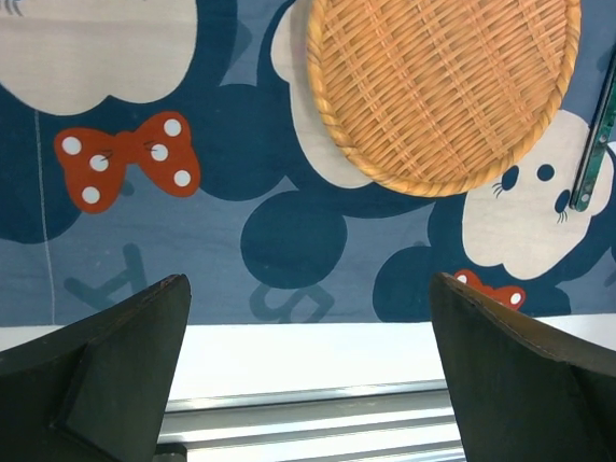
Distance of pixel (550, 139) from the lens (inches)? Roughly is fine. Leave out the unit.
=> 12
Please tell me the depth of pixel (377, 86) as seen from the camera. In inches, please. Roughly is fine. Leave out the unit.
=> 10
Estimate depth: pixel (317, 36). In inches, please. Roughly is fine. Leave out the unit.
=> 9
How far off is pixel (399, 376) from whoever took this picture (inches)? Roughly is fine. Leave out the unit.
=> 14
What's the range from the camera to pixel (17, 53) (inches)? Roughly is fine. Leave out the unit.
=> 8
Please tell me whether pixel (326, 178) or pixel (575, 348) is farther from the camera.
=> pixel (326, 178)
Estimate the real-world distance between pixel (17, 53) and pixel (377, 86). In inches, please. Roughly is fine. Leave out the unit.
=> 8
